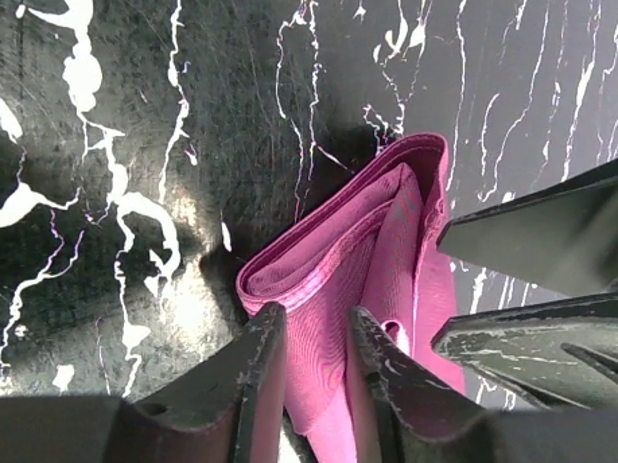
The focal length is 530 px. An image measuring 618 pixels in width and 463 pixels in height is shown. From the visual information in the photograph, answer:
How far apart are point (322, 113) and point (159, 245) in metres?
0.070

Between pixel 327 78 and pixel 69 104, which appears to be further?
pixel 327 78

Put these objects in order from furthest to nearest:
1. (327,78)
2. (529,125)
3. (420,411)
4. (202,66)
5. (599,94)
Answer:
1. (599,94)
2. (529,125)
3. (327,78)
4. (202,66)
5. (420,411)

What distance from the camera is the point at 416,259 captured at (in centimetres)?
18.1

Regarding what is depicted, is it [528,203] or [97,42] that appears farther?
[528,203]

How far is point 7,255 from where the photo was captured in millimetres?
123

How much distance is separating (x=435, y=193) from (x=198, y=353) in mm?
98

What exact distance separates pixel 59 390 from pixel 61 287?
0.029 m

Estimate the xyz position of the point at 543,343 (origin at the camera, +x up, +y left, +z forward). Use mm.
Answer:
(-31, -64, 141)

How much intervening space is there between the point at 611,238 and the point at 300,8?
13.0 centimetres

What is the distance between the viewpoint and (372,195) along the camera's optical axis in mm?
188

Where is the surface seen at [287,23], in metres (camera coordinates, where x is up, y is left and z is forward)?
(0.062, 0.006, 0.159)

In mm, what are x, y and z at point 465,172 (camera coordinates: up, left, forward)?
(28, -75, 251)

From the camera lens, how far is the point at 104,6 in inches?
4.87

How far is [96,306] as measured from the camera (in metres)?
0.141

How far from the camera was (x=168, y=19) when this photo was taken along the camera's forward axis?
135 millimetres

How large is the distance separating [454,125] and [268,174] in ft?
0.347

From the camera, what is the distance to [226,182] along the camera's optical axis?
6.27 inches

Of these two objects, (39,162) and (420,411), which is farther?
(39,162)

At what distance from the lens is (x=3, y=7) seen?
11.1 centimetres

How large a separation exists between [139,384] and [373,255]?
8.5 cm

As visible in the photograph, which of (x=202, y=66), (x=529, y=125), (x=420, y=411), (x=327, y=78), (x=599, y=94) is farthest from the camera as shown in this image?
(x=599, y=94)

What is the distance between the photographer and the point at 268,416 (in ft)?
0.303
